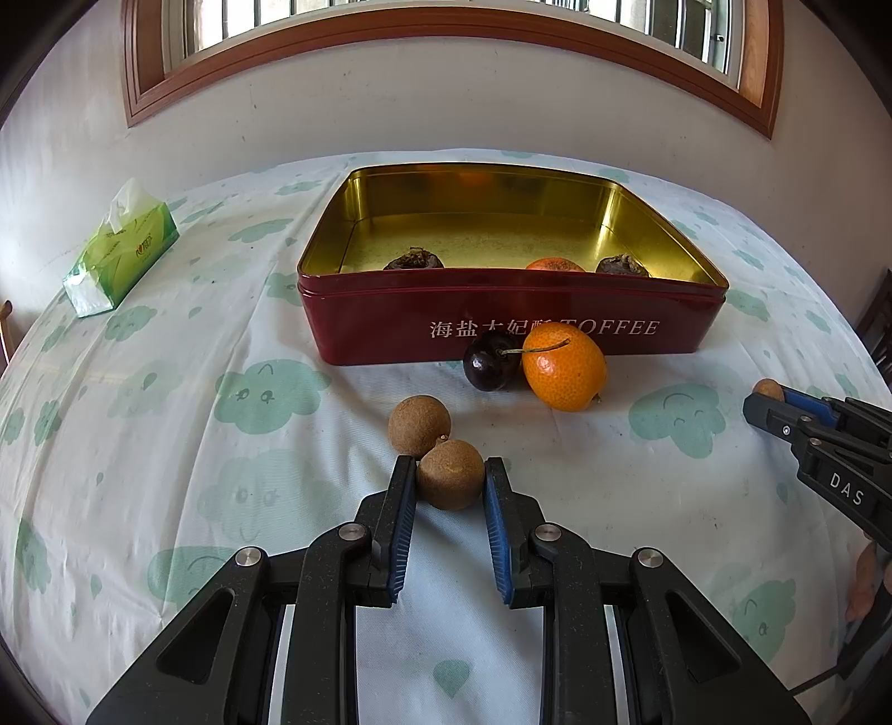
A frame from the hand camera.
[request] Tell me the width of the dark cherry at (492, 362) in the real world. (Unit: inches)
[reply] I'd put it at 1.0 in.
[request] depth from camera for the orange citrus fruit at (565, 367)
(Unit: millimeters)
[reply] It's roughly 131 mm from the lens.
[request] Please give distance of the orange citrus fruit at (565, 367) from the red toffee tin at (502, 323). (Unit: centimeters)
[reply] 3.7 cm or so.
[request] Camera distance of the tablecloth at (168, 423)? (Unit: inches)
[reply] 5.4 in from the camera.
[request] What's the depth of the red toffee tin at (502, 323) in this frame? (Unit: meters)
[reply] 0.152 m.
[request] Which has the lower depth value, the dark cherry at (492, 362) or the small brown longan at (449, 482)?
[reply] The small brown longan, I think.
